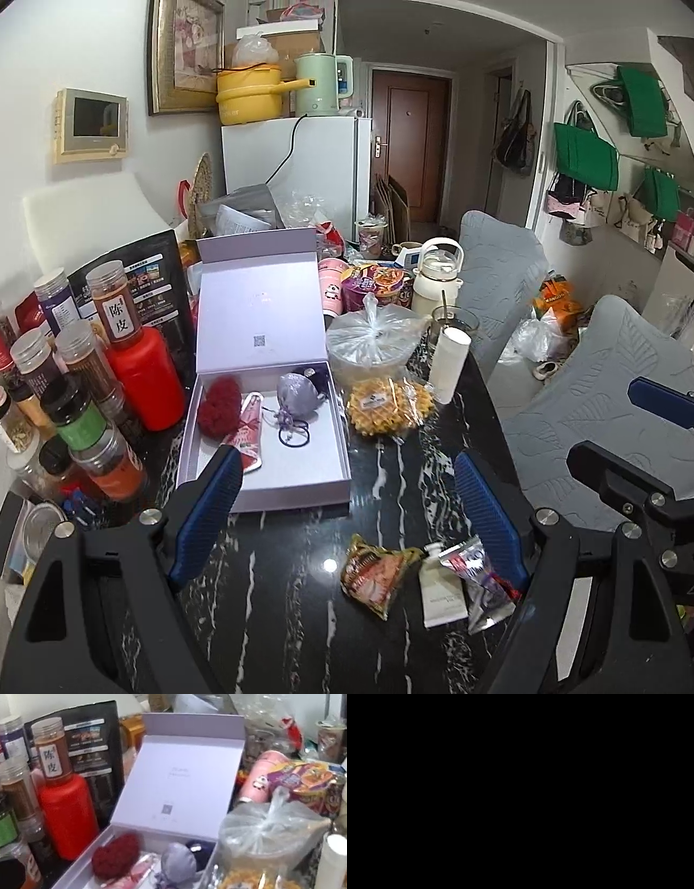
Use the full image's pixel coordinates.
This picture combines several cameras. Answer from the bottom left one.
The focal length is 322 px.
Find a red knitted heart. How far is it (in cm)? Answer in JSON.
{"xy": [115, 854], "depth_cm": 52.9}
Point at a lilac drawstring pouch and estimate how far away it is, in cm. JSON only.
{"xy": [177, 867], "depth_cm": 50.8}
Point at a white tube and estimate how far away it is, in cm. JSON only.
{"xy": [332, 874], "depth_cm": 42.1}
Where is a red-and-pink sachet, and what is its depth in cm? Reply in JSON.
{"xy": [124, 888], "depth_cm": 51.7}
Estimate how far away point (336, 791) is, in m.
0.641
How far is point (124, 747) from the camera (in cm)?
79.3
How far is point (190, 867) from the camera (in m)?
0.511
